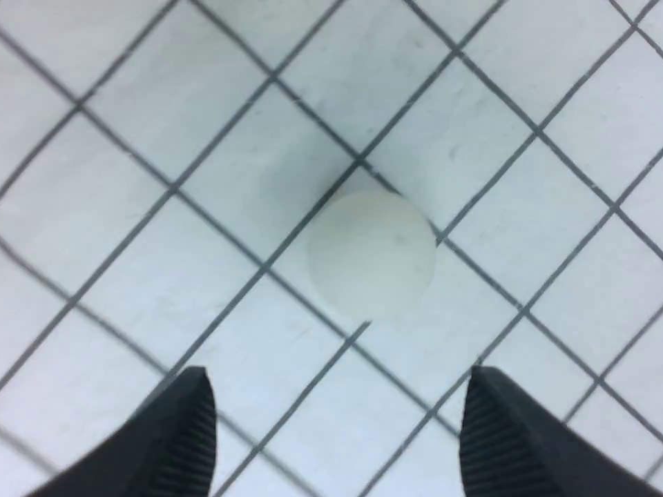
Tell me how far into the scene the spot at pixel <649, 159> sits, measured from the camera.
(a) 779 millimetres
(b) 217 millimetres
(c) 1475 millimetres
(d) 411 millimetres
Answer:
(b)
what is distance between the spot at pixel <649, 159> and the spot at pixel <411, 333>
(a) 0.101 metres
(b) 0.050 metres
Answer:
(a)
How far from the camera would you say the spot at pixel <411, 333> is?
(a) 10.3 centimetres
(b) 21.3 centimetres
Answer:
(b)
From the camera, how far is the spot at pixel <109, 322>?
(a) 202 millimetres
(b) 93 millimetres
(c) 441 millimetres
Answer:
(a)
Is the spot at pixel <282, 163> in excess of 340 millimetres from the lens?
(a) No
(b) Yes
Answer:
(a)
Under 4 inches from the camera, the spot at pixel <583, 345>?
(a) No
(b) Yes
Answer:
(a)
